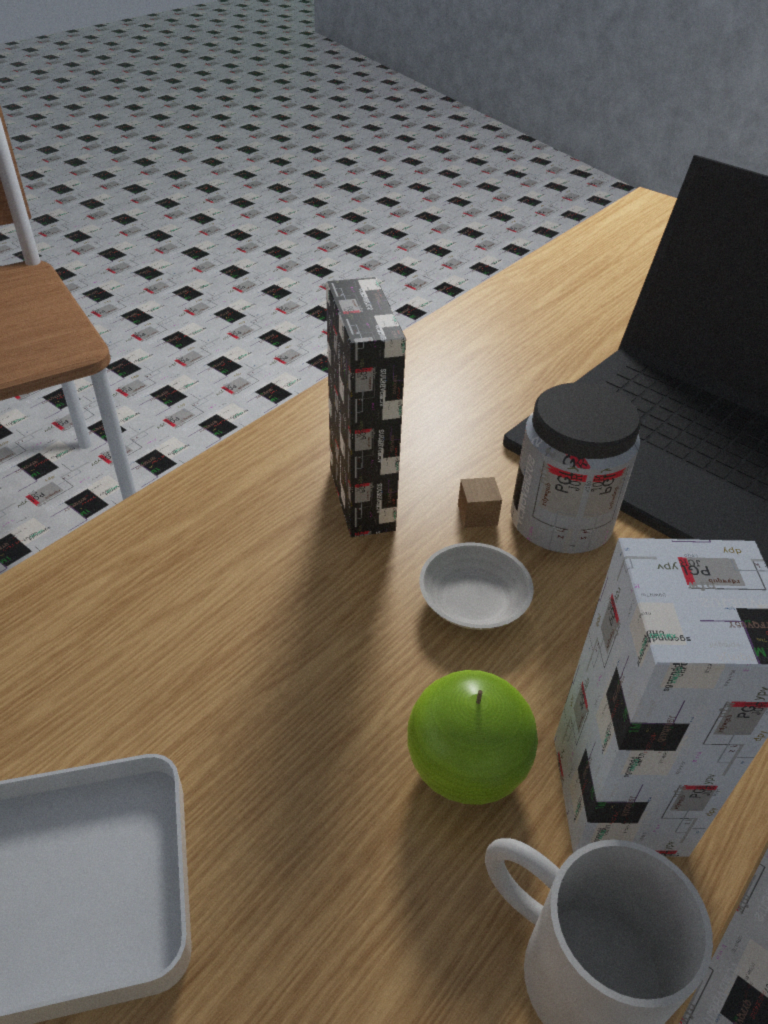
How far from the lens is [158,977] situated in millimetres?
392

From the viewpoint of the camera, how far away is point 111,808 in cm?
47.1

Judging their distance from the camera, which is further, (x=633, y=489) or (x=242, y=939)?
(x=633, y=489)

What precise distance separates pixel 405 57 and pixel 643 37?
1.570 m

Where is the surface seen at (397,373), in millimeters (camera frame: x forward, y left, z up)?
(544, -9, 93)

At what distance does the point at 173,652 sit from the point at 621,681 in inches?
12.24

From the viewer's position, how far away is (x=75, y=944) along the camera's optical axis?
417mm

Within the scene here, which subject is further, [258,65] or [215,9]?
[215,9]

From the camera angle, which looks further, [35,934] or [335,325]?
[335,325]

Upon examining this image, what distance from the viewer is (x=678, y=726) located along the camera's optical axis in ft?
1.209

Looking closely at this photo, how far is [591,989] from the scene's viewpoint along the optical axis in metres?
0.342

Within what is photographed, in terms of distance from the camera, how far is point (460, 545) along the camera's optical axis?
611mm

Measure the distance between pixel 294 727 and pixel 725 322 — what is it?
55.0cm

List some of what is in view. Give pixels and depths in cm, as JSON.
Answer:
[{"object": "bowl", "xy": [476, 585], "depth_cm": 60.3}, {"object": "box", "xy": [364, 402], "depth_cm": 55.4}]

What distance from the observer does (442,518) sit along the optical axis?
660 mm

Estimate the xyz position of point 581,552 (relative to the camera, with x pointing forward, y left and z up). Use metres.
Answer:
(0.628, -0.153, -0.031)

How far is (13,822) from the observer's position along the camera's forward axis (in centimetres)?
46.3

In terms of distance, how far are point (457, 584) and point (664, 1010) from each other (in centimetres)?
31.2
